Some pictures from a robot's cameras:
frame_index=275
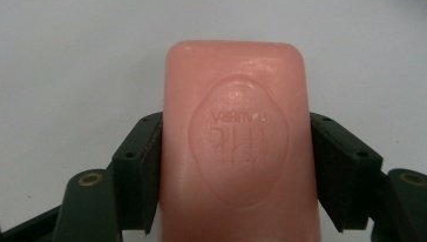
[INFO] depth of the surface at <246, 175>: 7.8 cm
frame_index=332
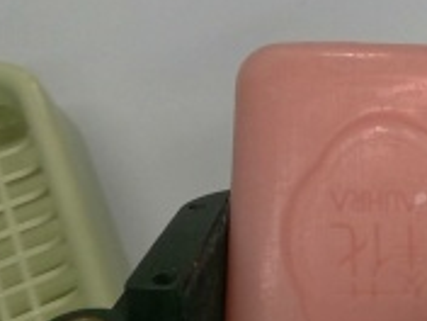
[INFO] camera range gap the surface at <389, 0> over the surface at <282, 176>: 14.7 cm
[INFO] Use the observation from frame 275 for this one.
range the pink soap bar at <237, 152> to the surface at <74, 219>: 4.6 cm
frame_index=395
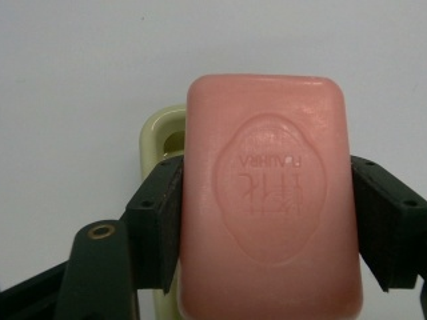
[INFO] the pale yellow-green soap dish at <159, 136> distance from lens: 15.3 cm
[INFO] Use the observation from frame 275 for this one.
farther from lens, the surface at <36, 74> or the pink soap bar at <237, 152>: the surface at <36, 74>
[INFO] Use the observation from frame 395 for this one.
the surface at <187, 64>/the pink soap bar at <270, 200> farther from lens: the surface at <187, 64>
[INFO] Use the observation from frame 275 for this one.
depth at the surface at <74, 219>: 5.2 cm
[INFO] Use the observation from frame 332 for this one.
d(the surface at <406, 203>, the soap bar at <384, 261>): 1.0 cm
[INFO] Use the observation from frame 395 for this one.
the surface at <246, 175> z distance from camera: 8.0 cm
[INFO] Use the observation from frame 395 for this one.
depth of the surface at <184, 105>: 15.6 cm
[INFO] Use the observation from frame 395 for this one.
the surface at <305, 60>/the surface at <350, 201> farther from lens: the surface at <305, 60>
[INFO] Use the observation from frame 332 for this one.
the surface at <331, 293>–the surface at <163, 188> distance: 12.8 cm
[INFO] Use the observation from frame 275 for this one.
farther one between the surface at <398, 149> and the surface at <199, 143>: the surface at <398, 149>
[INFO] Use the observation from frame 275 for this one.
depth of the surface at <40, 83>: 12.1 cm
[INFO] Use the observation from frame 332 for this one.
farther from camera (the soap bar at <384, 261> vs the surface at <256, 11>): the surface at <256, 11>
